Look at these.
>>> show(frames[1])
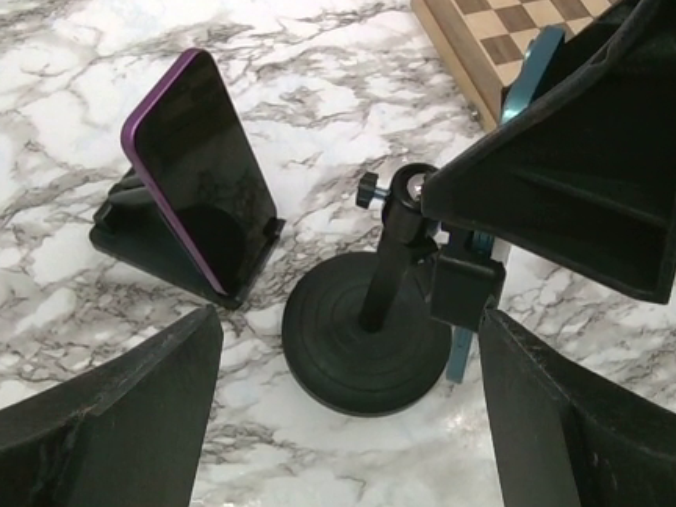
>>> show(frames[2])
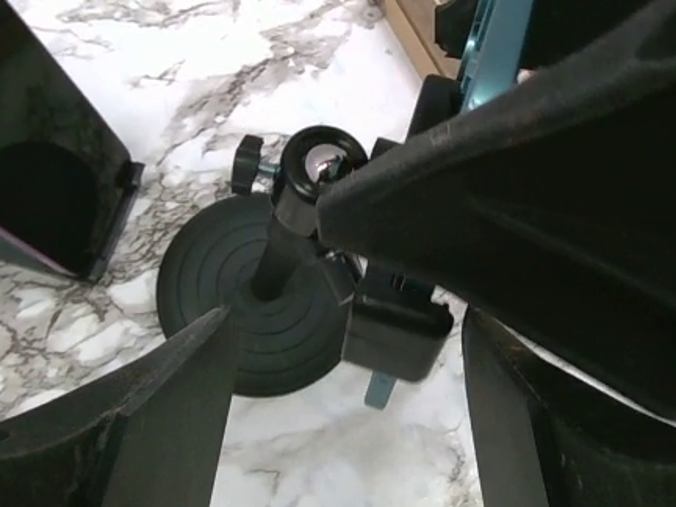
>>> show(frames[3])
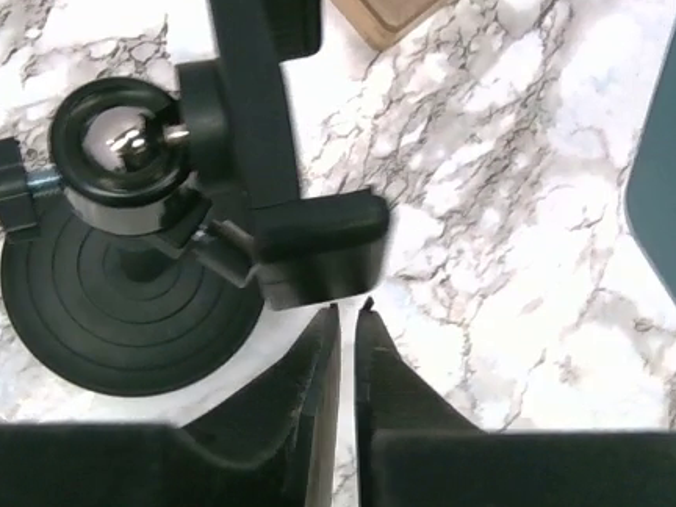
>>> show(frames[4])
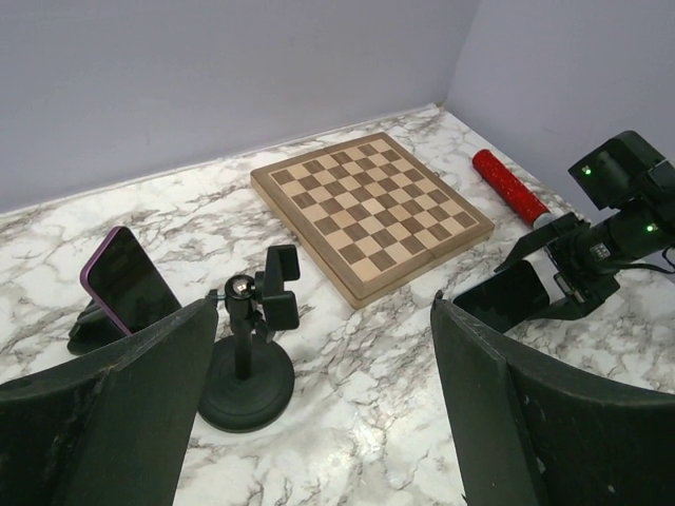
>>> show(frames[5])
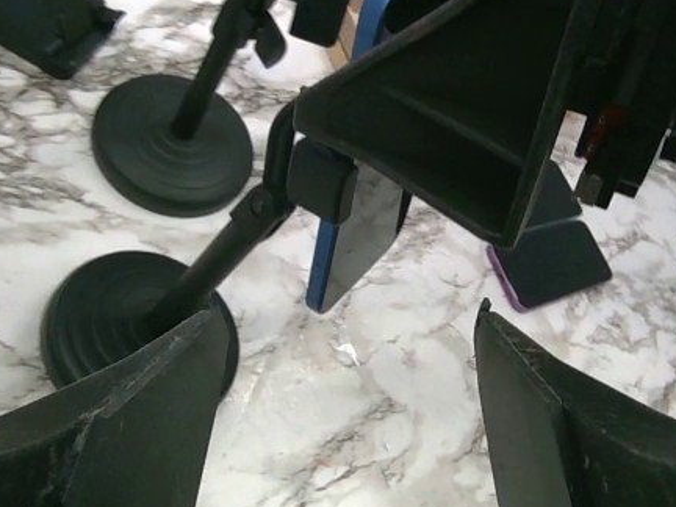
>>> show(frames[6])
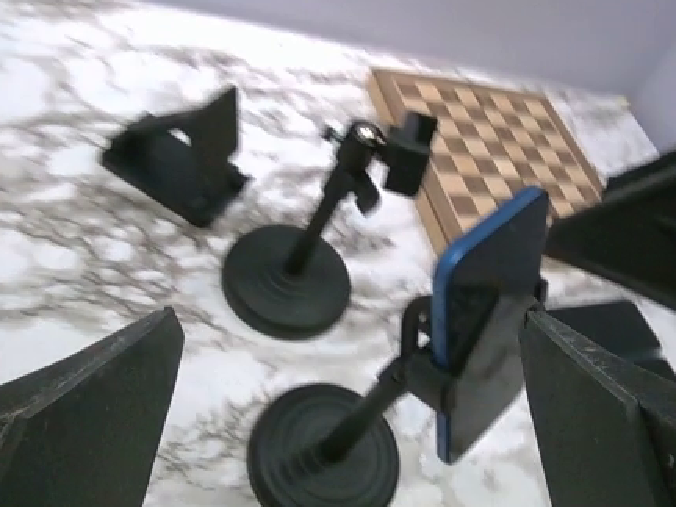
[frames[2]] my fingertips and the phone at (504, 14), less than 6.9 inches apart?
yep
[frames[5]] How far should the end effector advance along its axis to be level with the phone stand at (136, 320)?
about 4.7 inches
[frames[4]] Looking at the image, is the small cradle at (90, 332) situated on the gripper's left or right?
left
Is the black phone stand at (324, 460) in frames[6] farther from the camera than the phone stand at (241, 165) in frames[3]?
yep
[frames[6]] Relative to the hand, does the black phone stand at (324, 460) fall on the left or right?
left
